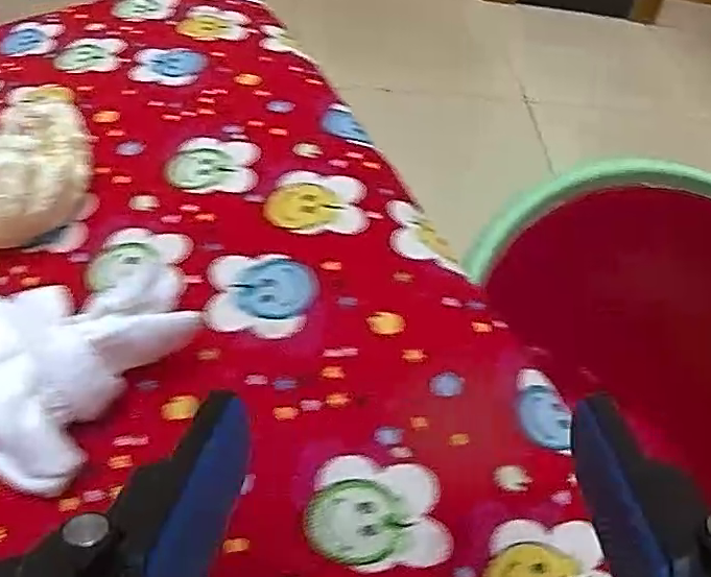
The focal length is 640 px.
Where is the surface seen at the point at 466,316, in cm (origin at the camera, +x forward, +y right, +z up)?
(22.1, 3.8, -1.0)

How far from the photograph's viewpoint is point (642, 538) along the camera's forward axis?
3.04 inches

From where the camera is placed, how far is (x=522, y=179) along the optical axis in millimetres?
1129

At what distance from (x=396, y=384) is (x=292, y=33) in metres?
1.342

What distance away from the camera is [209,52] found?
0.322 metres

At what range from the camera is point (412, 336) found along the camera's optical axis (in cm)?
21.5

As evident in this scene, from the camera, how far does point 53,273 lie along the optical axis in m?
0.222

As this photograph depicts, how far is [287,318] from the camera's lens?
0.710 feet

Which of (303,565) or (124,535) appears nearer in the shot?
(124,535)

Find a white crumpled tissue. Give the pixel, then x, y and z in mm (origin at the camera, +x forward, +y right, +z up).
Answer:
(40,383), at (163, -88, -28)

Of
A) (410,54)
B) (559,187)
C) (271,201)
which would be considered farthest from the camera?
(410,54)

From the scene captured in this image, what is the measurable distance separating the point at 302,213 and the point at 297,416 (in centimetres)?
8.7

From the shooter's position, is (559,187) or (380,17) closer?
(559,187)

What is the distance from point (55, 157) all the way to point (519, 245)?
0.219 m

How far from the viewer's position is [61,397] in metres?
0.165

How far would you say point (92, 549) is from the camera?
0.075 metres

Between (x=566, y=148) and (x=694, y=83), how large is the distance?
0.567 meters

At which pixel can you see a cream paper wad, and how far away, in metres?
(19, 174), 0.197 metres

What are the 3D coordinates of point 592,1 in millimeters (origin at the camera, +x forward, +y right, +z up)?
(1567, 650, 795)
